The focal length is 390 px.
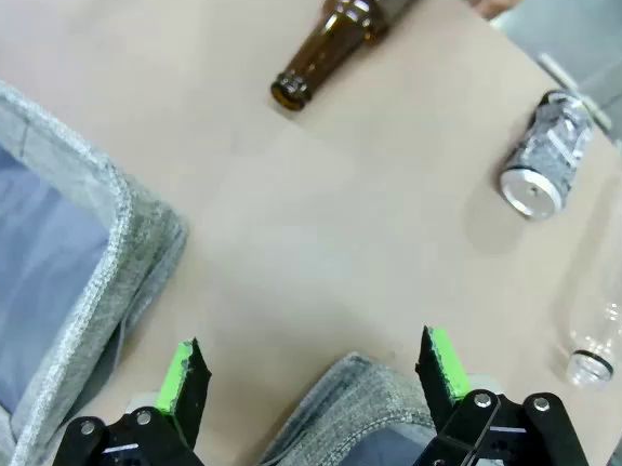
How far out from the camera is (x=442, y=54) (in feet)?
0.97

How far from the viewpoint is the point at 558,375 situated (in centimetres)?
26.2

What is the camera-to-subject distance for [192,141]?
0.24 metres

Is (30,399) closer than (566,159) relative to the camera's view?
Yes

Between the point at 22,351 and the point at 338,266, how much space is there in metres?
0.21

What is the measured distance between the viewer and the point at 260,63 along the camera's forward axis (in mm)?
258

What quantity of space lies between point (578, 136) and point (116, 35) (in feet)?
1.20

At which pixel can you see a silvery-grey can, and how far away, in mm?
[547, 158], 254 mm

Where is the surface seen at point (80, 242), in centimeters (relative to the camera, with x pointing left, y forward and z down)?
(14.1, 21.2, 0.5)

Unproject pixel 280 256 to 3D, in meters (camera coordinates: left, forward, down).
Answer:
(0.019, 0.245, 0.015)

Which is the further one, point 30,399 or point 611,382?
point 611,382

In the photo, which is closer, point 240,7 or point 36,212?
point 36,212

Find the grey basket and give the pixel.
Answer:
(354,399)

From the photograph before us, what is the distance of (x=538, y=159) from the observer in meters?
0.25

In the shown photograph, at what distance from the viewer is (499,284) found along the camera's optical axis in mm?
266

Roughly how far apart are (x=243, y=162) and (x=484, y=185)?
17.8cm

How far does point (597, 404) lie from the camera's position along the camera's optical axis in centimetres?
26.3

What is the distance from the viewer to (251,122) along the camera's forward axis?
25.2 cm

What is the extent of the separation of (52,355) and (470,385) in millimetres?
229
